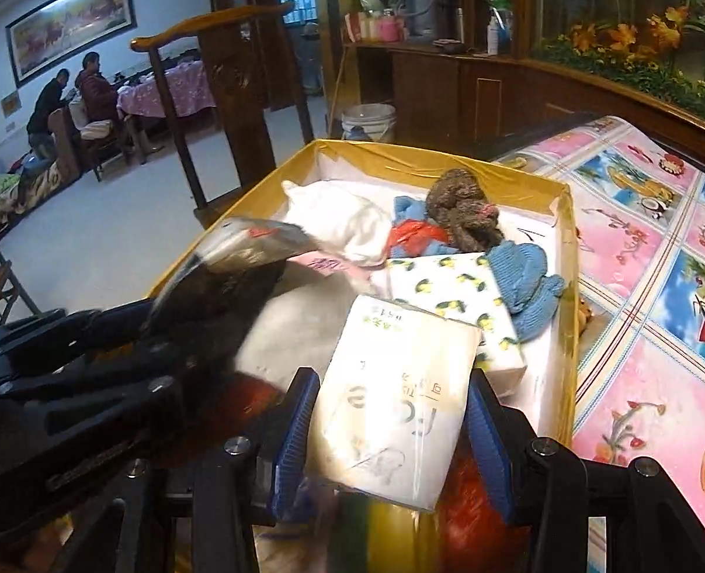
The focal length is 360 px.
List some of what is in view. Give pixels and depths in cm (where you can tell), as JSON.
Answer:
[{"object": "yellow-edged box", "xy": [566, 252]}, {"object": "white lemon-print tissue pack", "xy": [455, 296], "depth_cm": 16.1}, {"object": "white soft tissue pack", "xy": [399, 405], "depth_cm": 10.2}, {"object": "yellow cardboard box", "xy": [566, 287], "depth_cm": 18.5}]

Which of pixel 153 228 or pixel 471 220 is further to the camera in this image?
pixel 153 228

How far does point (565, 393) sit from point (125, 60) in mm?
5088

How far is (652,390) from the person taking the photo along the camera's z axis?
0.155 metres

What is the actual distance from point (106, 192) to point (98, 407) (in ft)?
11.204

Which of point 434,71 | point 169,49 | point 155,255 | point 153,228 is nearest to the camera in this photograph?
point 434,71

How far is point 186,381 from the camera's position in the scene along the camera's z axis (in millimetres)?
117

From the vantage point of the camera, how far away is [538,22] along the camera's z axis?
98.6cm

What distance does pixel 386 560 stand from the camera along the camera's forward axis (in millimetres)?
95

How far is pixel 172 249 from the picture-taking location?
1.720 metres

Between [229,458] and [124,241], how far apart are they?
2321mm

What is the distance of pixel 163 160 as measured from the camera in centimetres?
280.6

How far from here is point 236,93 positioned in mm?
824

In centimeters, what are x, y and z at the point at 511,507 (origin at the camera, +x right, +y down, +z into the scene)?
(3.2, 4.6, 5.9)

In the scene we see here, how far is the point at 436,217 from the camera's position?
0.243m

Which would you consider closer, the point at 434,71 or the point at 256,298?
the point at 256,298

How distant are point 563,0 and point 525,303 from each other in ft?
4.792

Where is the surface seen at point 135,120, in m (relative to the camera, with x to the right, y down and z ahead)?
(-2.074, -1.516, 2.648)
